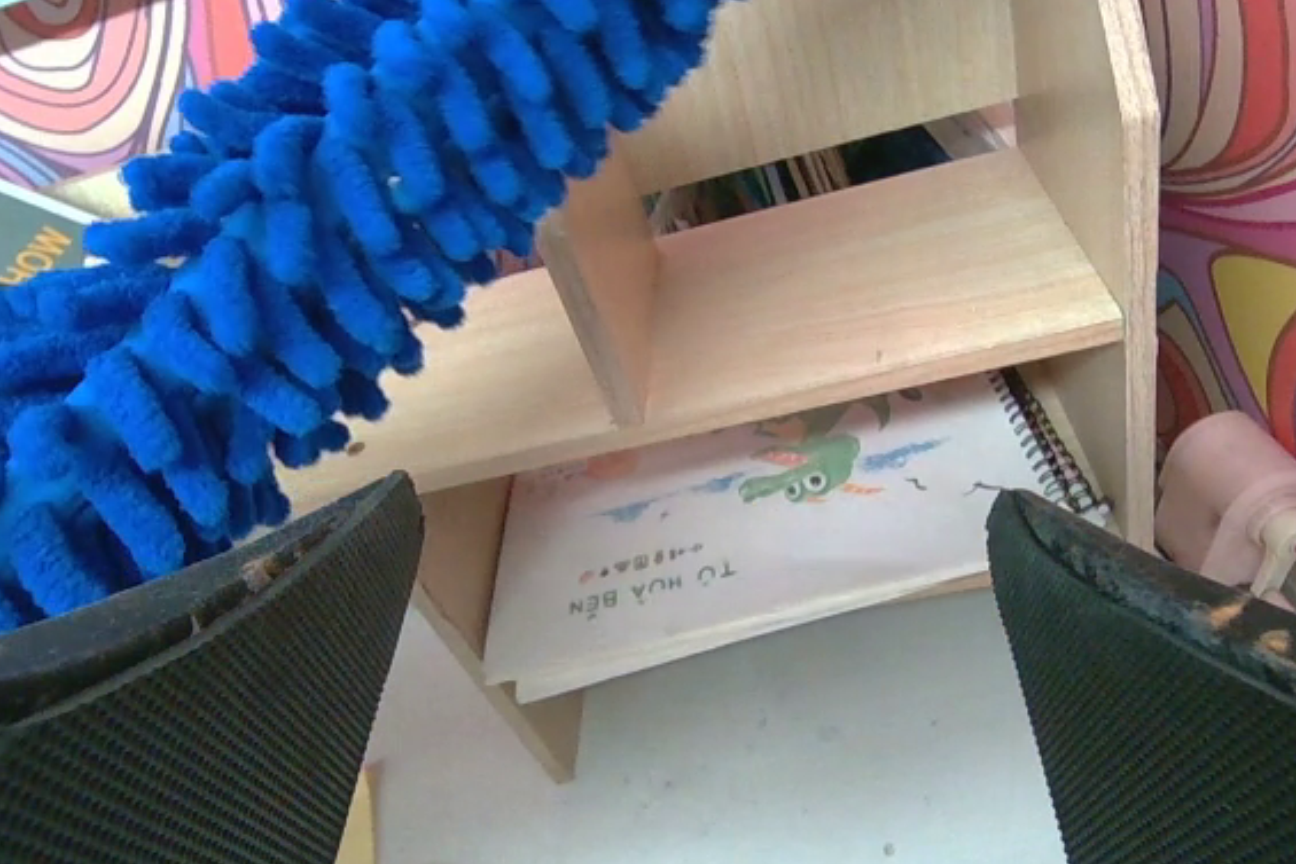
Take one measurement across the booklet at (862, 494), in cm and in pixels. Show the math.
Actual span: about 29.8 cm
Edge pixels: (493, 598), (1070, 437)
Span in the image = sqrt((1070 - 493)^2 + (598 - 437)^2) = 599 px
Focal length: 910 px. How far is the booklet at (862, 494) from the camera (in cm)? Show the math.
Depth = focal length * actual span / span in the image = 910 * 29.8 / 599 = 45.3 cm
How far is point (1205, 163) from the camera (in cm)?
47.5
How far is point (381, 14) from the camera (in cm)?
17.9
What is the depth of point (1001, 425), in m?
0.446
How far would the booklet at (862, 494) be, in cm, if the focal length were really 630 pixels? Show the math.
Depth = focal length * actual span / span in the image = 630 * 29.8 / 599 = 31.3 cm
